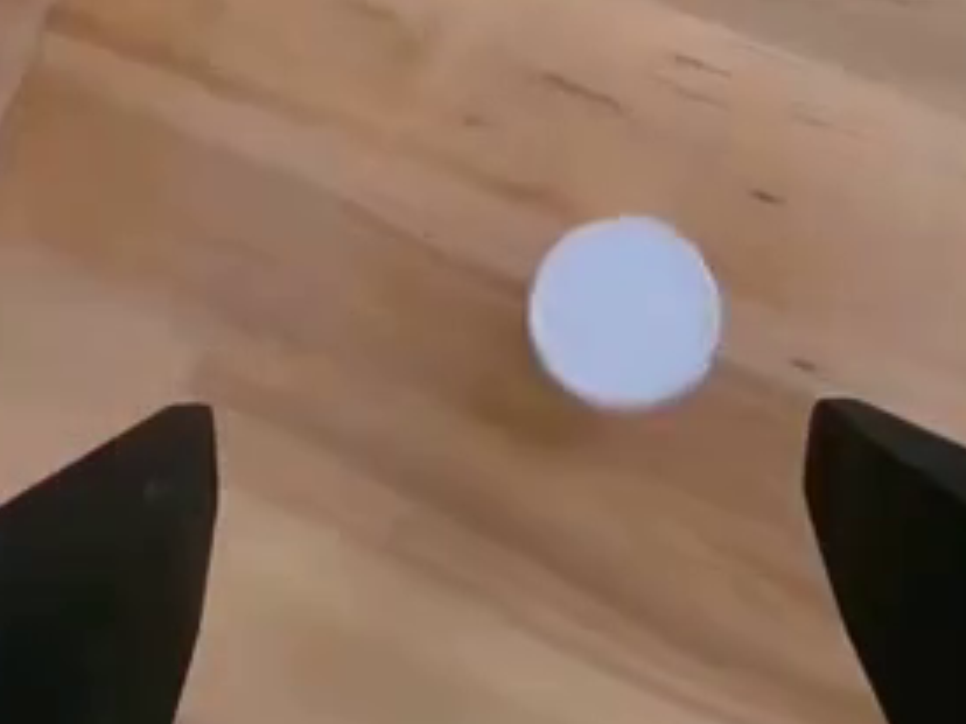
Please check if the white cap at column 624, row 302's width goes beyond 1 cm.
yes
